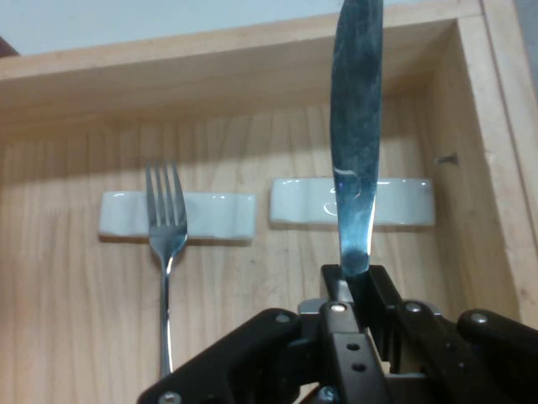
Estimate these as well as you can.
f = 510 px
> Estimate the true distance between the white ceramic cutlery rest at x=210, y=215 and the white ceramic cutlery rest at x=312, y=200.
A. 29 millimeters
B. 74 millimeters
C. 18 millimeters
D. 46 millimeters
B
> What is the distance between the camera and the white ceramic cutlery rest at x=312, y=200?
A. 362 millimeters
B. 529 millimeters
A
